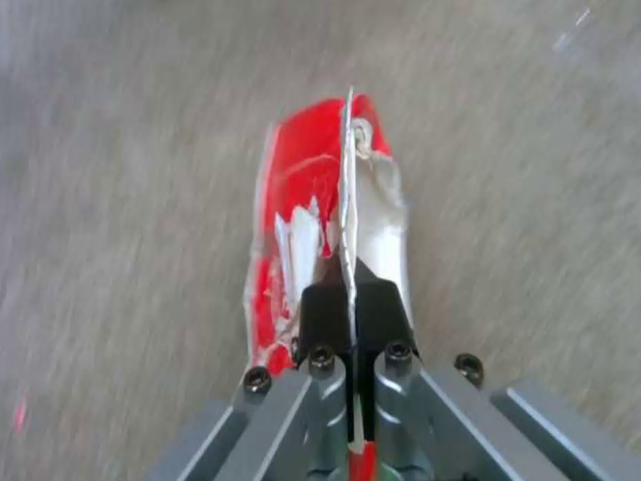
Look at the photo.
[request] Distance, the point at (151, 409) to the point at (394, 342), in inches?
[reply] 6
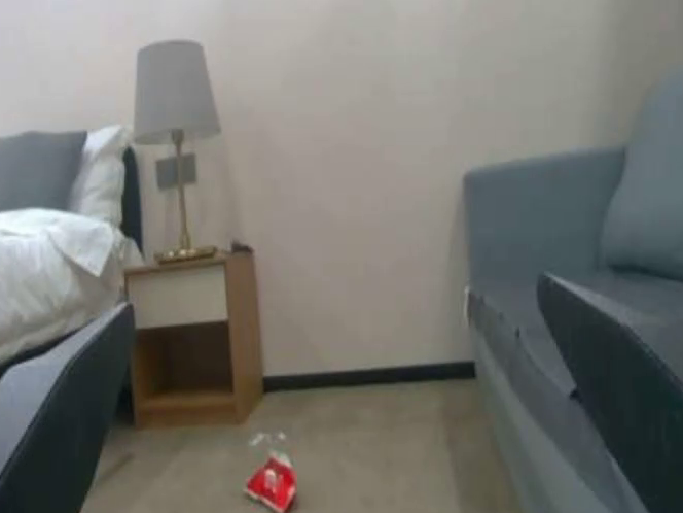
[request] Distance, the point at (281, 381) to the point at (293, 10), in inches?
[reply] 44
